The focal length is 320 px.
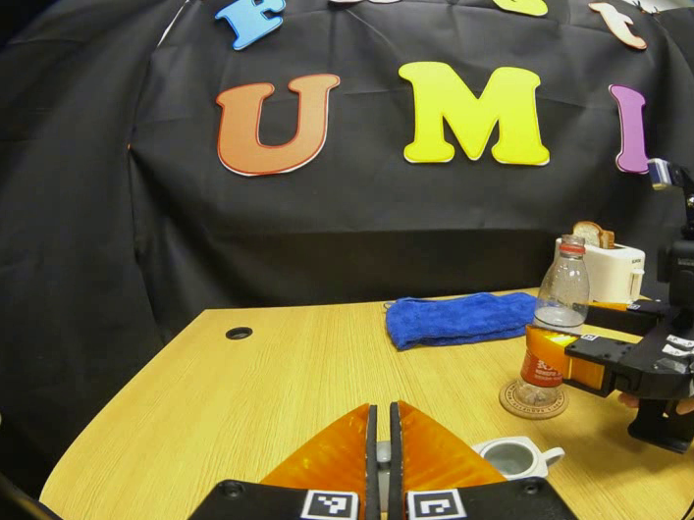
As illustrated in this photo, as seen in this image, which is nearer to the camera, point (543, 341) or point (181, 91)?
point (543, 341)

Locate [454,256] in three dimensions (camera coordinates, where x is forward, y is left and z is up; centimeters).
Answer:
(66.4, -23.8, 1.0)

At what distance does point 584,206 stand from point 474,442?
675 mm

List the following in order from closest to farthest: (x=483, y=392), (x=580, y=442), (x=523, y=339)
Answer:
(x=580, y=442), (x=483, y=392), (x=523, y=339)

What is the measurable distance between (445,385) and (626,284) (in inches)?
16.82

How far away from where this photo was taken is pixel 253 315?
663mm

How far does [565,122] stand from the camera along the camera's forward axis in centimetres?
55.1

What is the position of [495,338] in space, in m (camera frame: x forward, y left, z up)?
(0.481, -0.254, -0.154)

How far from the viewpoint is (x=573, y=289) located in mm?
247

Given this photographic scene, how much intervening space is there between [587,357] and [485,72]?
715 millimetres

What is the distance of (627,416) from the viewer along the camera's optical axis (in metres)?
0.214

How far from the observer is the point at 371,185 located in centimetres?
65.2

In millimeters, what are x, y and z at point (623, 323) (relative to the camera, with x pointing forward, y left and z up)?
(219, -277, -69)

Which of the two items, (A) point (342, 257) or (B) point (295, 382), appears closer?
(B) point (295, 382)

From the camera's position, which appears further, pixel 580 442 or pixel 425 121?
pixel 425 121

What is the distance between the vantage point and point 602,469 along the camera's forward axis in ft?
0.512

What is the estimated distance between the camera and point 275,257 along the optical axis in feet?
2.297

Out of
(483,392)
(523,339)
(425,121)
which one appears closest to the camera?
(483,392)

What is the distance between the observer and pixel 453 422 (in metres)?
0.290

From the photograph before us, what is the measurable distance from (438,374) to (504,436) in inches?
6.00

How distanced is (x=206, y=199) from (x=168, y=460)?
61.5 centimetres

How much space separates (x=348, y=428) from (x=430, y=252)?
591mm

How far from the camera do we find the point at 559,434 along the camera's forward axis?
23.0 centimetres
